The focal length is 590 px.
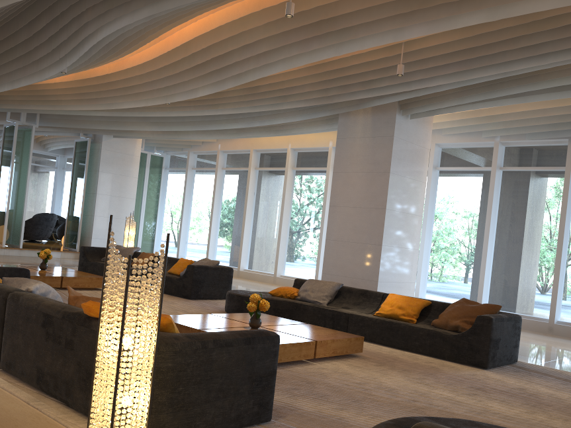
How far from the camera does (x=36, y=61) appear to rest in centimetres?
1037

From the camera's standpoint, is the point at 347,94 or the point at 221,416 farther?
the point at 347,94

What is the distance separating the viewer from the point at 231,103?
452 inches

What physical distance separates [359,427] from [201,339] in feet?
4.19

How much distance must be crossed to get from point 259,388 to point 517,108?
8.47m

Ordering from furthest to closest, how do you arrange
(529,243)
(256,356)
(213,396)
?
(529,243) > (256,356) > (213,396)

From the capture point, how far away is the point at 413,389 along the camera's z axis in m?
4.93

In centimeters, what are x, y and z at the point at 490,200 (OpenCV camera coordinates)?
(397, -27, 1126)

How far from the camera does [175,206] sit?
18.5 metres

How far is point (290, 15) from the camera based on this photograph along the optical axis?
6.29 meters

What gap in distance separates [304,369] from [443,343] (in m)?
2.00

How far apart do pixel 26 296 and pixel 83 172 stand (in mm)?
13299

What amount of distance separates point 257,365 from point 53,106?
38.1 ft

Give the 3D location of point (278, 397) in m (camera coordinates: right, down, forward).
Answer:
(-0.05, 1.35, 4.26)

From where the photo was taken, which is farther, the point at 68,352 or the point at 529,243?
the point at 529,243

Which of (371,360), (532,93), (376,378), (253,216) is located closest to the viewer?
(376,378)

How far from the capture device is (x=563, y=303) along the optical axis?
10.3 meters

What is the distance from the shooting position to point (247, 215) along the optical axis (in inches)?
629

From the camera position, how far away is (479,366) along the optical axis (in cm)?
618

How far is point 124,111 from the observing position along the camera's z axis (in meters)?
13.1

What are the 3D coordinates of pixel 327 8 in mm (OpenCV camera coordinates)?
(482, -2363, 6858)

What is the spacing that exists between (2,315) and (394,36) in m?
4.86

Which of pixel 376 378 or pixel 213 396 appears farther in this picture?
pixel 376 378
